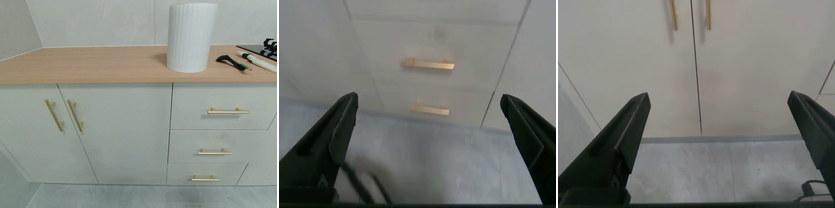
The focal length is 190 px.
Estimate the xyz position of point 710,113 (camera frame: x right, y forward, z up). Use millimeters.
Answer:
(51, 667, -35)

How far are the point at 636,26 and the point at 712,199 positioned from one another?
0.621m

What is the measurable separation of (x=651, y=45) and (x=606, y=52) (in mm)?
125

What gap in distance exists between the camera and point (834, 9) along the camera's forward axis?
422mm

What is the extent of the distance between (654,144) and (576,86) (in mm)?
403

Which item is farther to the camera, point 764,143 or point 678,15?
point 764,143

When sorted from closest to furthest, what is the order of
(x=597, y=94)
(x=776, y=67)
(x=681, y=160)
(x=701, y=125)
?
(x=776, y=67), (x=597, y=94), (x=701, y=125), (x=681, y=160)

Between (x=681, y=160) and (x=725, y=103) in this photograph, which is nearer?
(x=725, y=103)

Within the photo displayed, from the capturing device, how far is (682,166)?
784 millimetres

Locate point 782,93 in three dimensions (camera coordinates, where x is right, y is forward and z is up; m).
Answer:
(0.279, 0.597, 0.035)

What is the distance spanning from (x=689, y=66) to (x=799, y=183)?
0.612m

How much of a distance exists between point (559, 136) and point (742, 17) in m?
0.646

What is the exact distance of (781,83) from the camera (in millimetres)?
570

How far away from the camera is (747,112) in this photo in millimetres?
658

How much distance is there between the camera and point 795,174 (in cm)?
72.5

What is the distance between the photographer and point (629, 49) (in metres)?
0.506

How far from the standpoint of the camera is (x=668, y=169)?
77.5 cm

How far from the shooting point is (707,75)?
555mm

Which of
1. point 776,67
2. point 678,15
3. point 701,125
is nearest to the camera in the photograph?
point 678,15

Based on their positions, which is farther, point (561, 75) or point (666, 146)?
point (666, 146)

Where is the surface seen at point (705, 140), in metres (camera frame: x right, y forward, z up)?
(0.042, 0.860, -0.165)

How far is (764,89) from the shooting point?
23.12 inches

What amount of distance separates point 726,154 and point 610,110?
0.495 metres
